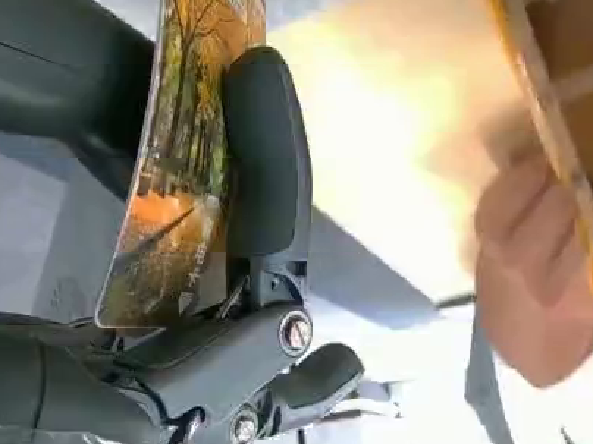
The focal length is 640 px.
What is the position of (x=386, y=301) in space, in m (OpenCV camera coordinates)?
(0.460, 0.413, 3.396)

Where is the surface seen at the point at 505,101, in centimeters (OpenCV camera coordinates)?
(9.9, -5.8, 31.6)

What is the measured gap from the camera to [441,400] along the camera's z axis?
5695mm

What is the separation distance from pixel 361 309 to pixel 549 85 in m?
3.41

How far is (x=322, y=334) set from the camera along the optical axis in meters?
3.89

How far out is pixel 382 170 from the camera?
1.183ft

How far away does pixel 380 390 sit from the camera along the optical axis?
5.60 m

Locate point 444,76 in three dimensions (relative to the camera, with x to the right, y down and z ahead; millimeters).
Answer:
(65, -65, 289)

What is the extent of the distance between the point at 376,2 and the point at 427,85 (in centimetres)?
6.5

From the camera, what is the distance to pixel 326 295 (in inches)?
125.69

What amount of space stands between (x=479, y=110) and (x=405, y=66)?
6.0 centimetres

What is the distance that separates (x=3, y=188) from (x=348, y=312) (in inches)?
89.45

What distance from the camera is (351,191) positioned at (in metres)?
0.38

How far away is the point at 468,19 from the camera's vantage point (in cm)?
25.6

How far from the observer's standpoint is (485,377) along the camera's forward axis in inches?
134.88

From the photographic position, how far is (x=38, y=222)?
1.82 metres
